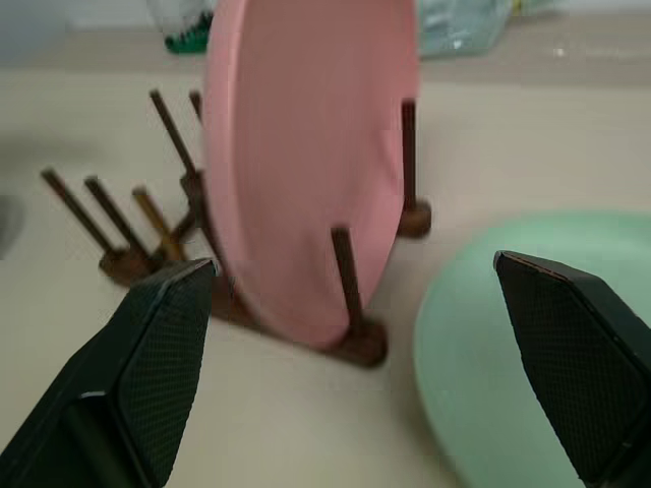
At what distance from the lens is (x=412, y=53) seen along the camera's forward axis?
0.876 ft

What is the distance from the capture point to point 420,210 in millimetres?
274

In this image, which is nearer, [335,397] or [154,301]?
[154,301]

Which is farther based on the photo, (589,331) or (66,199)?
(66,199)

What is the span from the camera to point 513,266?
3.72 inches

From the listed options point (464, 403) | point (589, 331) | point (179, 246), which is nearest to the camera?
point (589, 331)

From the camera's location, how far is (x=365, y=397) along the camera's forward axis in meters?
0.214

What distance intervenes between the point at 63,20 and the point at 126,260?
2.591 feet

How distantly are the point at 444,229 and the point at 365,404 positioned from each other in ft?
0.439

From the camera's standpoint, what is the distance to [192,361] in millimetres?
84

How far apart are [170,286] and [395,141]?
21.6cm

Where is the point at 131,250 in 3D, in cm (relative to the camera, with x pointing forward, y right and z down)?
(28.9, -13.7, 0.5)

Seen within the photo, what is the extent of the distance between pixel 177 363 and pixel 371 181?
187mm

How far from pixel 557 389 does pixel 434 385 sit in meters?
0.121

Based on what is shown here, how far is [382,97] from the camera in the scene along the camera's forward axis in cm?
24.2

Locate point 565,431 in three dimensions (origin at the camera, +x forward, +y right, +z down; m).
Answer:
(0.074, 0.046, 0.035)

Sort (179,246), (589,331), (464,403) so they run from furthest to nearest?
(179,246), (464,403), (589,331)

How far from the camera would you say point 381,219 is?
0.254 metres

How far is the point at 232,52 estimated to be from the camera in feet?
0.361

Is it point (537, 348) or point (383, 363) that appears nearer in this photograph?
point (537, 348)

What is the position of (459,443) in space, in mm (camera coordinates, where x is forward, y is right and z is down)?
(171, 61, 87)

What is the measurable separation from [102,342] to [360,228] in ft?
0.595

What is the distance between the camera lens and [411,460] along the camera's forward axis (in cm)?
18.9
